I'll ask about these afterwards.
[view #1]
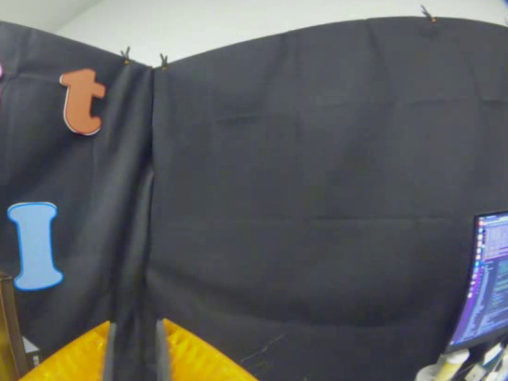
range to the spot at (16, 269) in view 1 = 60.3 cm
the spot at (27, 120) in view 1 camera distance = 72.5 cm
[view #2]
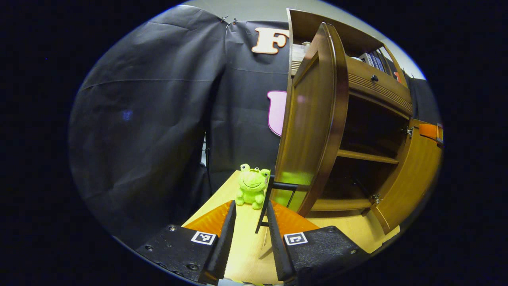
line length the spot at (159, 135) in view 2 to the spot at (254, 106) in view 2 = 56.9 cm
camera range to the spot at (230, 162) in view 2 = 87.3 cm
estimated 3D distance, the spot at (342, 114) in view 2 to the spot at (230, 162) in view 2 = 81.6 cm
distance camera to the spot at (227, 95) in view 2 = 70.6 cm
